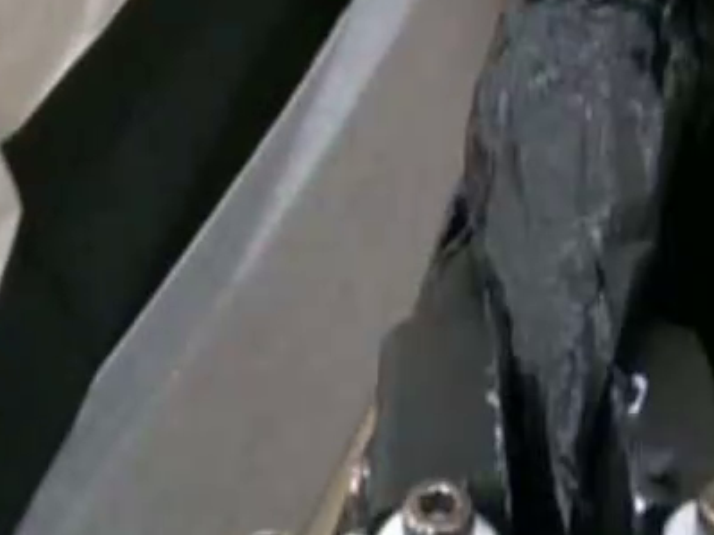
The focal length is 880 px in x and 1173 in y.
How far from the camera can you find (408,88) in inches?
27.78

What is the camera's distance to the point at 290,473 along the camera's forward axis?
0.617m

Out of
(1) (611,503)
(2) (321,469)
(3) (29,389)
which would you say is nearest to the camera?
(1) (611,503)

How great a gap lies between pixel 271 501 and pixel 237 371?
0.277 feet

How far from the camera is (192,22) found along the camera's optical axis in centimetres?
56.0

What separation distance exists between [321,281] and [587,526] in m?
0.529

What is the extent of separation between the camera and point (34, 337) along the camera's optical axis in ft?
1.550

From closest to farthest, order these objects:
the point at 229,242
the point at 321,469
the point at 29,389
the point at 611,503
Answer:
1. the point at 611,503
2. the point at 29,389
3. the point at 229,242
4. the point at 321,469

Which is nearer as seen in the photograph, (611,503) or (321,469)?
(611,503)

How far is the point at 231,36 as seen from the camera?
59.5 centimetres

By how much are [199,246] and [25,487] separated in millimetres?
156

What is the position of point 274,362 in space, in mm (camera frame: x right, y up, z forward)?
(-53, -48, 591)

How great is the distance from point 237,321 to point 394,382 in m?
0.457

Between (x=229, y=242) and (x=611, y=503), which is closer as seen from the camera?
(x=611, y=503)

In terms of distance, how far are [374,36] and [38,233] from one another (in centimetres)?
29.5

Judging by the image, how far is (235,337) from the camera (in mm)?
557

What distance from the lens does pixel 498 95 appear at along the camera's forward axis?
0.404 feet

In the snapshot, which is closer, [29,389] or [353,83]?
[29,389]

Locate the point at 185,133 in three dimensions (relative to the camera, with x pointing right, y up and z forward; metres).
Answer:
(-0.105, 0.062, 0.562)

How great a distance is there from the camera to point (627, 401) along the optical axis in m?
0.099

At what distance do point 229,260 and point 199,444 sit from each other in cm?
8.8

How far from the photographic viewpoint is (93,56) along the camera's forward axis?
1.619 ft

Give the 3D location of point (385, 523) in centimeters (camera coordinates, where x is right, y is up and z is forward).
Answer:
(0.3, -2.0, 9.0)
